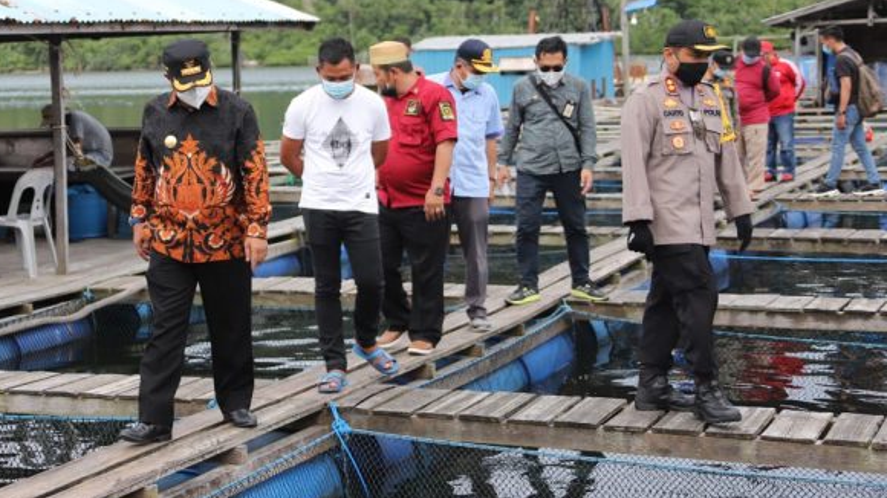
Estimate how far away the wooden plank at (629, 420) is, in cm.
669.5
